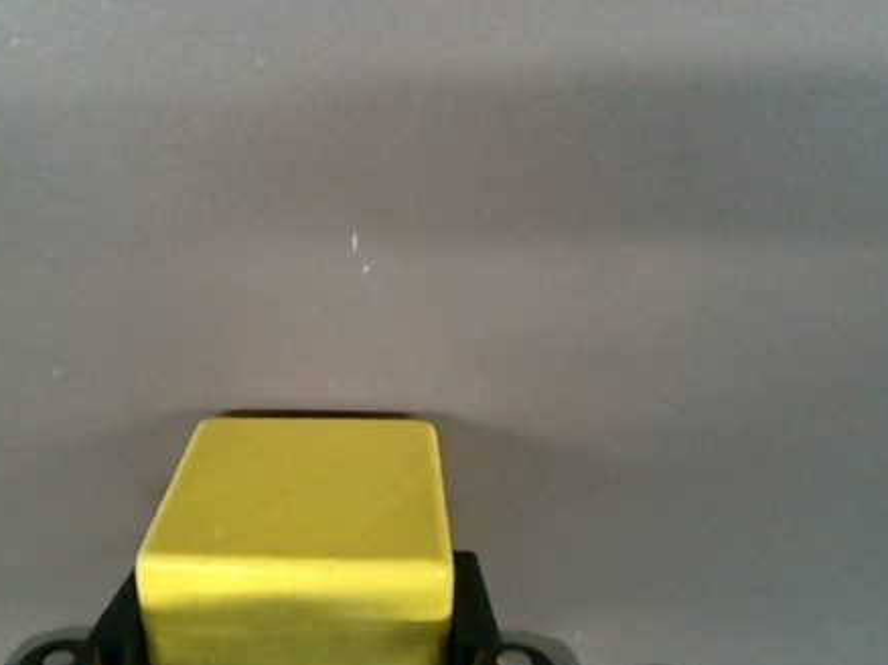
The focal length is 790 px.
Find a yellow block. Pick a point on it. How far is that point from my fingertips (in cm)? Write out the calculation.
Where the fingertips would meet: at (314, 595), depth ≈ 16.4 cm
Yellow block: at (294, 558), depth ≈ 12.1 cm
Forward = object depth - fingertip depth = 12.1 - 16.4 = -4.3 cm
Right of the fingertips ≈ 0.0 cm
Down from the fingertips ≈ -2.1 cm
Total distance = sqrt(forward^2 + right^2 + down^2) = sqrt((-4.3)^2 + 0.0^2 + (-2.1)^2) = 4.8 cm
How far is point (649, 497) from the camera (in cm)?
17.5
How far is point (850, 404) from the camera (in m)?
0.165
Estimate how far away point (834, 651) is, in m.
0.188
